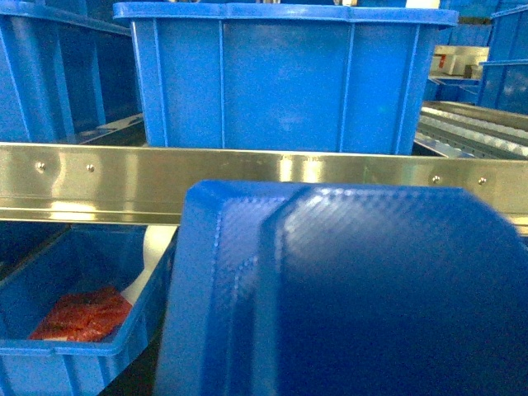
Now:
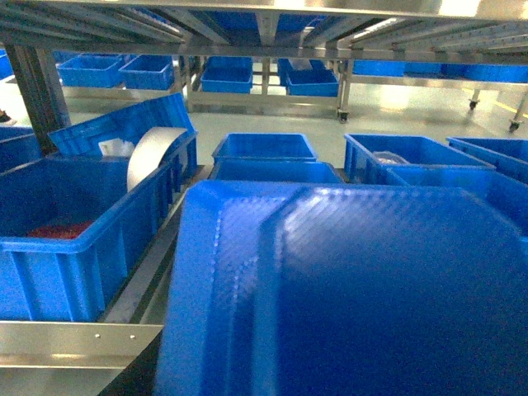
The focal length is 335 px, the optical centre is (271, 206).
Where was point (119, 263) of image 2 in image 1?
[142, 343]
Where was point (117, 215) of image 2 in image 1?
[142, 310]
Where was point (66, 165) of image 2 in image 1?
[89, 236]
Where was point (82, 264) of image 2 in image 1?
[117, 361]
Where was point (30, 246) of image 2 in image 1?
[77, 350]
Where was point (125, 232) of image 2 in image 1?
[147, 315]
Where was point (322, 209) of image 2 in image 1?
moved
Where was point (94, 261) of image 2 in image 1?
[125, 355]
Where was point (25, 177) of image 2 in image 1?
[56, 252]
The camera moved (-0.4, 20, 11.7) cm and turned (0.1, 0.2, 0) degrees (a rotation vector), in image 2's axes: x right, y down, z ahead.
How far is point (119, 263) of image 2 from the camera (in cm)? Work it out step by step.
Match in image 1: (142, 343)
Lens distortion: small
With the camera's turn undone = (142, 343) rotated by (-0.1, -0.2, 0) degrees = (141, 344)
Disparity in y = 344 - 263 = 81 px
Pixels from centre = 344 - 206 = 138 px
Depth = (focal length * move down - pixels from centre * move ahead) / disparity = (335 * 20 - 138 * 11.7) / 81 = (6700 - 1614.6) / 81 = 5085.4 / 81 = 62.8 cm
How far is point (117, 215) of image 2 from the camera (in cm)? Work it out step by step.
Match in image 1: (142, 310)
Lens distortion: small
With the camera's turn undone = (142, 310) rotated by (-0.1, -0.2, 0) degrees = (141, 311)
Disparity in y = 311 - 215 = 96 px
Pixels from centre = 311 - 206 = 105 px
Depth = (focal length * move down - pixels from centre * move ahead) / disparity = (335 * 20 - 105 * 11.7) / 96 = (6700 - 1228.5) / 96 = 5471.5 / 96 = 57.0 cm
